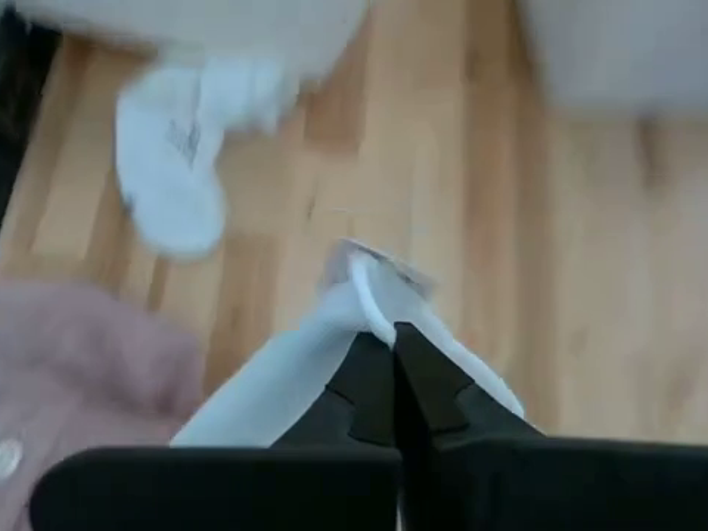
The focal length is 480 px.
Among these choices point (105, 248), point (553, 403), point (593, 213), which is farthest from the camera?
point (593, 213)

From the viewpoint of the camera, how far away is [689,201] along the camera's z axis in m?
0.45

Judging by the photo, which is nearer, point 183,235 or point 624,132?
point 183,235

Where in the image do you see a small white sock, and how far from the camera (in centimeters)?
(338, 319), 11.3 centimeters

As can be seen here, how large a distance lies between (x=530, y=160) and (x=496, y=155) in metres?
0.03

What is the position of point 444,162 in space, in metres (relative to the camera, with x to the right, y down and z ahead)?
(0.073, -0.083, 0.391)

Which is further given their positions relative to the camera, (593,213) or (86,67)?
(593,213)

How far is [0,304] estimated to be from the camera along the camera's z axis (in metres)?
0.27

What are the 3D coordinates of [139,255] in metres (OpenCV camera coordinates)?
(-0.143, -0.006, 0.308)

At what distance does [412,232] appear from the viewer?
367 mm

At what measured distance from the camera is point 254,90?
32.0 cm

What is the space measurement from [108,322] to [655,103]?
494 mm

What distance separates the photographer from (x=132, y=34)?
31.6 cm

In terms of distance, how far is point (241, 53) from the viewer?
0.32m

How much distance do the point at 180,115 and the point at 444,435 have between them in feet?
1.00

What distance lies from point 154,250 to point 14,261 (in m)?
0.08

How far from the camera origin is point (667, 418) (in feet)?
1.25

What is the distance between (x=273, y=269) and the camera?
331 mm
